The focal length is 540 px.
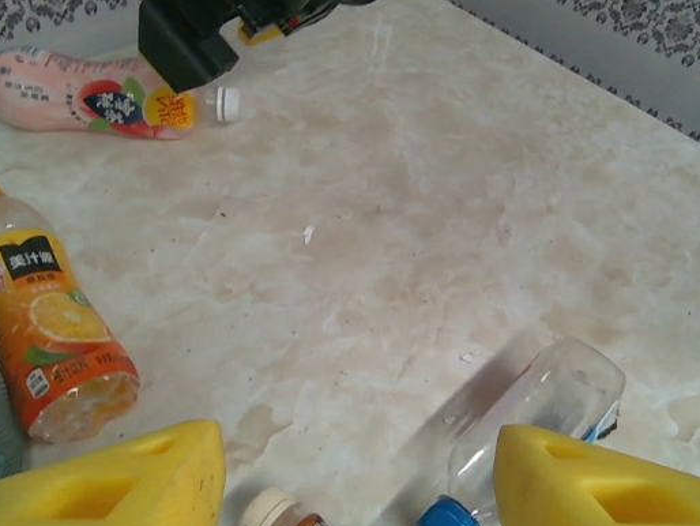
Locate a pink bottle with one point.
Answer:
[86, 93]

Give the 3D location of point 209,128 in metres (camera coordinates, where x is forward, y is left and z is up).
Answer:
(0.511, 0.134, 0.128)

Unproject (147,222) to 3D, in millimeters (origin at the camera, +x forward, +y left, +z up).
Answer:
(431, 162, 32)

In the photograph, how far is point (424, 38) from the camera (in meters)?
0.672

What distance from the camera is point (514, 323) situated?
41.6cm

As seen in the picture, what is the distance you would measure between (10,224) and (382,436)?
27.4cm

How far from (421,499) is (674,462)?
18.1 cm

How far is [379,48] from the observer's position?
643 mm

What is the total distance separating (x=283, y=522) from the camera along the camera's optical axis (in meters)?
0.279

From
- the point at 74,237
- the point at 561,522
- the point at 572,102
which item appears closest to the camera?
the point at 561,522

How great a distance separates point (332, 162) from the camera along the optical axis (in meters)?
0.504

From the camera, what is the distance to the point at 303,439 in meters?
0.340

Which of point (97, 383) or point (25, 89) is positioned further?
point (25, 89)

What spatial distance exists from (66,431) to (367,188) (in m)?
0.303

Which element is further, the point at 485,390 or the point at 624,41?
the point at 624,41

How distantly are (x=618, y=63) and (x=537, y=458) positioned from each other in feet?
2.482

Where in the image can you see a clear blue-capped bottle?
[529, 420]

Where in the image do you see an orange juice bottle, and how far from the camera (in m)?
(45,325), 0.302 m

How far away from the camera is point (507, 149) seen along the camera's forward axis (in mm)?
552

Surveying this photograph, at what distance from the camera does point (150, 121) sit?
0.453 metres
